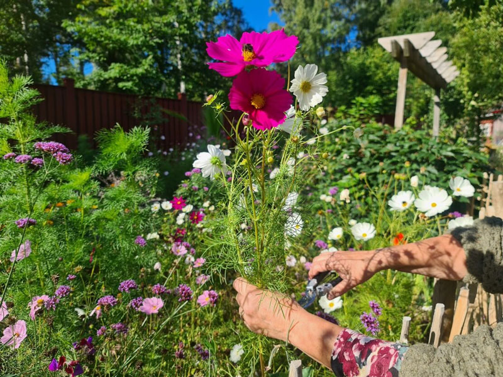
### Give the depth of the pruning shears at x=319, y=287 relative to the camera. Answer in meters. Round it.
roughly 0.80 m

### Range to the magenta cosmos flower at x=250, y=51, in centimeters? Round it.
roughly 57 cm

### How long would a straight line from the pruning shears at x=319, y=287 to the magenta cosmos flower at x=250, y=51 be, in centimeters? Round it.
roughly 41 cm

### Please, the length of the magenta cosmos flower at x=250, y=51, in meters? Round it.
roughly 0.10 m

